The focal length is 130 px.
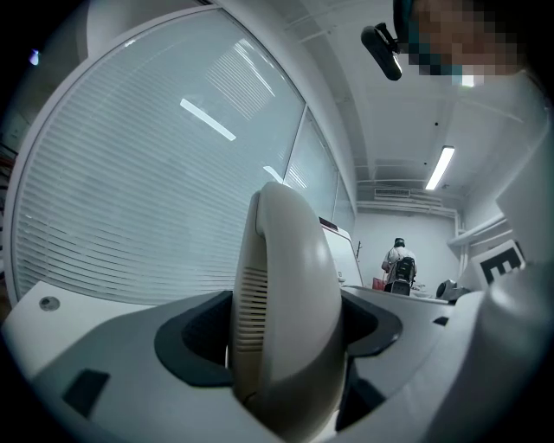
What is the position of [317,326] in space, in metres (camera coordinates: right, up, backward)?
(0.022, -0.059, -0.061)

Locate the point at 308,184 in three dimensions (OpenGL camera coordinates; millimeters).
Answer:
(253, 322, -1069)

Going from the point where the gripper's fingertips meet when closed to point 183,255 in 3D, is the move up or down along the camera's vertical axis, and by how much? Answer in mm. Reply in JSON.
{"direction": "down", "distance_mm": 68}

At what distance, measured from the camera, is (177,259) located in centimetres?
39.3

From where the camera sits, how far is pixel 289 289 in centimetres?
6.9

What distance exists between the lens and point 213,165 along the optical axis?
464 millimetres

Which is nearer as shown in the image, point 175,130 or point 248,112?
point 175,130

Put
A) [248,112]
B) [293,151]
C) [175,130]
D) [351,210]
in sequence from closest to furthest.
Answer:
[175,130] → [248,112] → [293,151] → [351,210]

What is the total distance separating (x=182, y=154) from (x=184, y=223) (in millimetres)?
248

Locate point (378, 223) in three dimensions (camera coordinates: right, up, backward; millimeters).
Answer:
(2731, -27, -3067)

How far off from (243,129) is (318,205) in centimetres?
94.3

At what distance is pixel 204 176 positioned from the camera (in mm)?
445

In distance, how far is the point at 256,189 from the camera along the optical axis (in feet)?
2.130

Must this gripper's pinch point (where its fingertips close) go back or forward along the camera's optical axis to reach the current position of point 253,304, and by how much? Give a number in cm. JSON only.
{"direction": "back", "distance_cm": 2.7}

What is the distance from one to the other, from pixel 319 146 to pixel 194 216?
4.456 feet

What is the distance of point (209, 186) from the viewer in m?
0.466

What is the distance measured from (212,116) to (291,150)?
0.560 metres

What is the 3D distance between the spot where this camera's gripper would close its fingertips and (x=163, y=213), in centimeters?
46.5

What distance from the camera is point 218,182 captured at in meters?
0.492

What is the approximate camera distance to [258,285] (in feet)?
0.297

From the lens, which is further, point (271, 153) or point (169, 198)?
point (271, 153)

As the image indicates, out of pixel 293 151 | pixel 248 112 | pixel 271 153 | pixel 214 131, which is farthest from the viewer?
pixel 293 151

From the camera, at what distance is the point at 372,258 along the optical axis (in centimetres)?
290.5

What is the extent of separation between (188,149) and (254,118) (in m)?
0.401

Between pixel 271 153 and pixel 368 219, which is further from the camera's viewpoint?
pixel 368 219

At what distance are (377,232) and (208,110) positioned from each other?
400.9 cm

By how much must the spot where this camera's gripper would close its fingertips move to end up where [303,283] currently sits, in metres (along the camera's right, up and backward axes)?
(0.006, 0.019, 0.040)
